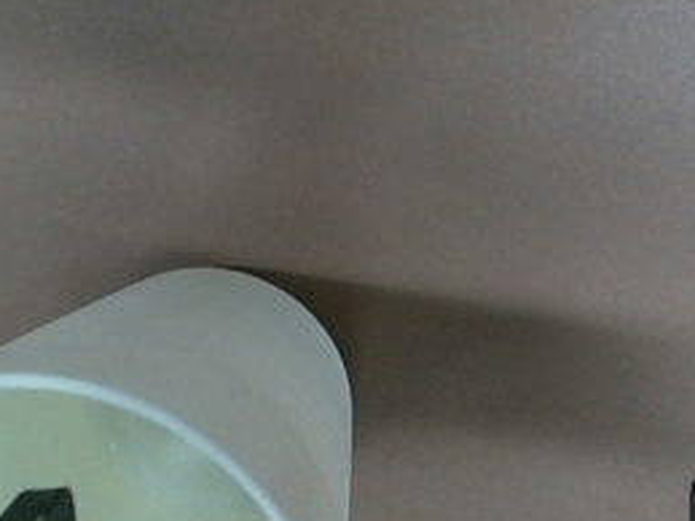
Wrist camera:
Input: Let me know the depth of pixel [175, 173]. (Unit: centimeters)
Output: Its depth is about 20.8 cm.
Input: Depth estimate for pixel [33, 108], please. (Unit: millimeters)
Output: The camera is 209 mm from pixel [33, 108].
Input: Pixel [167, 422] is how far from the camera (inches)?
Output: Close to 5.2 in.
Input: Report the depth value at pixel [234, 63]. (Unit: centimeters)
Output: 20.0 cm.
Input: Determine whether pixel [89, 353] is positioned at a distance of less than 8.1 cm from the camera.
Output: No.
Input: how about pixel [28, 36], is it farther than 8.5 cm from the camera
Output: Yes.
